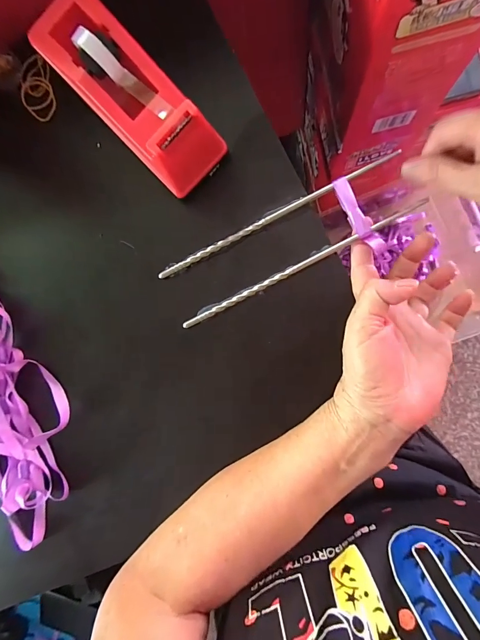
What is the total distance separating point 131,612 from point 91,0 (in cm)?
43.2

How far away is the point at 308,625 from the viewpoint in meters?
0.206

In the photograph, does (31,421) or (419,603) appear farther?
(31,421)

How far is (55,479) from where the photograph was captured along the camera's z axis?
12.48 inches

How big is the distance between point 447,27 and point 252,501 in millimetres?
398

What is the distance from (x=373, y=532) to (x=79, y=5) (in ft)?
1.484

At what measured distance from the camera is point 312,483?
0.765 feet

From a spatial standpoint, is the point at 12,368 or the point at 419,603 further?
the point at 12,368

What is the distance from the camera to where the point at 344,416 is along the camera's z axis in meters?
0.233

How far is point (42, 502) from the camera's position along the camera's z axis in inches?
12.68

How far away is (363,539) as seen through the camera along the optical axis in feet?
0.834

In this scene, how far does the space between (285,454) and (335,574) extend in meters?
0.082

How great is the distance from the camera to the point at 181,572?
0.765ft

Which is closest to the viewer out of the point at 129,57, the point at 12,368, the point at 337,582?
the point at 337,582

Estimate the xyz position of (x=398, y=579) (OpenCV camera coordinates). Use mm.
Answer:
(102, 167, 217)

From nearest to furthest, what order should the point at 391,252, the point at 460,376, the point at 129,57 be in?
the point at 129,57 → the point at 391,252 → the point at 460,376

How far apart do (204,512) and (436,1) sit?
40.8cm

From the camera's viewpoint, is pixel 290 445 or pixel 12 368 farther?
pixel 12 368

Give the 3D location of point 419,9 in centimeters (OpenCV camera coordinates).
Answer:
(13.3, -22.9, 24.9)

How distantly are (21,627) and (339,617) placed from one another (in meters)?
0.832

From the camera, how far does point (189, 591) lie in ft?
0.756

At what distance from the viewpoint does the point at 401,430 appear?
0.228 m

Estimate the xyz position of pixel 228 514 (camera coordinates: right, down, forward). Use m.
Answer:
(-0.009, 0.139, 0.241)
